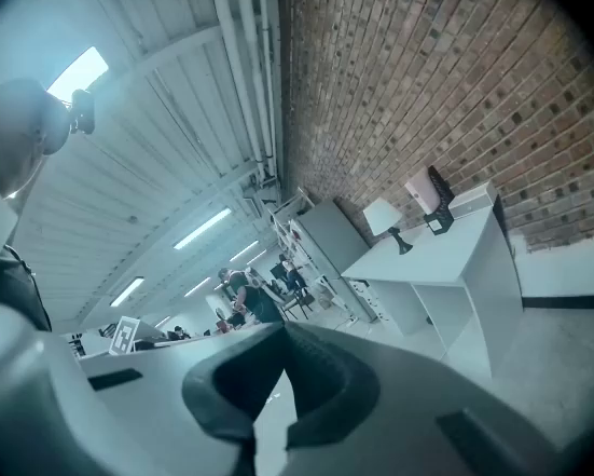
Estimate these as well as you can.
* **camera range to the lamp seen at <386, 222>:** 0.87 m
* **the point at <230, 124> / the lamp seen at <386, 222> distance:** 2.01 m
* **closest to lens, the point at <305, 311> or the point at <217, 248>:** the point at <305, 311>
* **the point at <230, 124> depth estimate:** 1.67 m
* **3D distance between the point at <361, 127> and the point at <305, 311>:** 3.51 m
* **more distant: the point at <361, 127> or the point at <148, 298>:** the point at <148, 298>
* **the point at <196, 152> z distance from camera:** 1.68 m
